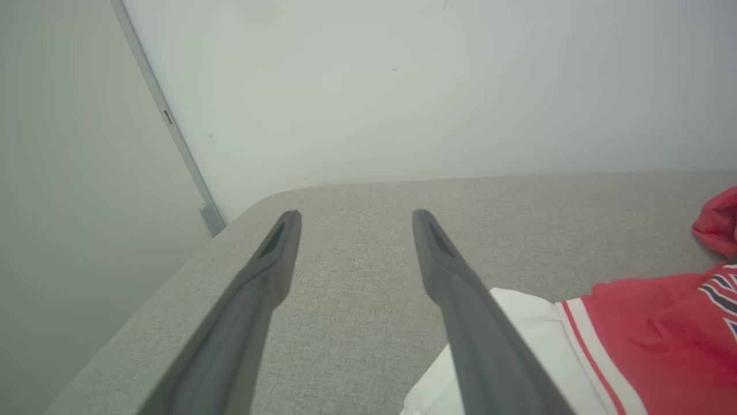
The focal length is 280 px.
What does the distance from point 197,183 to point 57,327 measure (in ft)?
1.472

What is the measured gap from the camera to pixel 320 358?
0.724ft

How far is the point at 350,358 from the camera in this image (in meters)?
0.215

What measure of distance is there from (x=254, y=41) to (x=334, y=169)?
0.334 metres

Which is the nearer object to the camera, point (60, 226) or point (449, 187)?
point (449, 187)

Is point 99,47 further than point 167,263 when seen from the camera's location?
No

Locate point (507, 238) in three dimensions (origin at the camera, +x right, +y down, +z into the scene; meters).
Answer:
(0.150, 0.040, 0.293)

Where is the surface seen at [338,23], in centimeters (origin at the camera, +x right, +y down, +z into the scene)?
(-5.2, -34.9, 54.9)

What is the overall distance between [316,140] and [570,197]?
532mm

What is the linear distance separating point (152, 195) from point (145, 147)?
120 mm

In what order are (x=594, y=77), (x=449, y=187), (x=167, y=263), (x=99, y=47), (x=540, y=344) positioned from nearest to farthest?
(x=540, y=344)
(x=449, y=187)
(x=594, y=77)
(x=99, y=47)
(x=167, y=263)

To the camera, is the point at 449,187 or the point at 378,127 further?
the point at 378,127

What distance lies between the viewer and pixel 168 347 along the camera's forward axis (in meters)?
0.264

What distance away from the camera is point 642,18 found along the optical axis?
0.429 meters

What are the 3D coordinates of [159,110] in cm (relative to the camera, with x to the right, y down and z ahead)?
(-52.9, -23.0, 71.0)

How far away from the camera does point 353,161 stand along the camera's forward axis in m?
0.699

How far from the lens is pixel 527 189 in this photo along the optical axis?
38.1cm

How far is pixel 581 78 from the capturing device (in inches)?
19.52

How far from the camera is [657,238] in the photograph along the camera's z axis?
0.253 metres

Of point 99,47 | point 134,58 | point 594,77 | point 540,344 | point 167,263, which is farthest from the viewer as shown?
point 167,263

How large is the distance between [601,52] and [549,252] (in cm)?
44.0

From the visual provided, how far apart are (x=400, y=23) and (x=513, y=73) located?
233mm

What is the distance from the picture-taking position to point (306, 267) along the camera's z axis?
31.7cm
